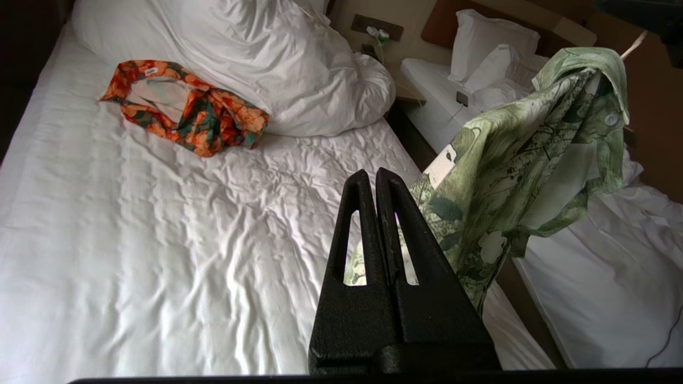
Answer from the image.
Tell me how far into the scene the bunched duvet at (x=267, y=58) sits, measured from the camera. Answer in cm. about 103.6 cm
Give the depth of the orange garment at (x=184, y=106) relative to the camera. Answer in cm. about 94.6 cm
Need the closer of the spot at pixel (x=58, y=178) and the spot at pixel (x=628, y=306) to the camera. the spot at pixel (x=58, y=178)
